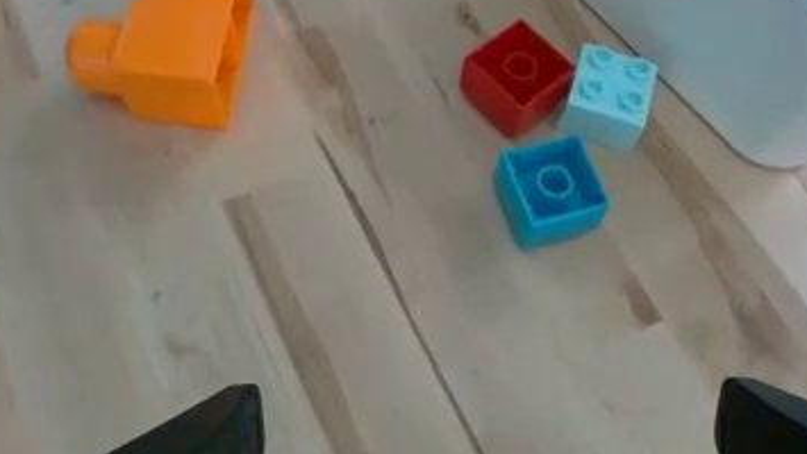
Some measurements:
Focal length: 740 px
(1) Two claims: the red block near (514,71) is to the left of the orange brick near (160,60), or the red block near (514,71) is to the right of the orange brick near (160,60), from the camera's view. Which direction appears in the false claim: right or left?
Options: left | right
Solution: left
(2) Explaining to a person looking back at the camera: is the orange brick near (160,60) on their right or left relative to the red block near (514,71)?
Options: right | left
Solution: right
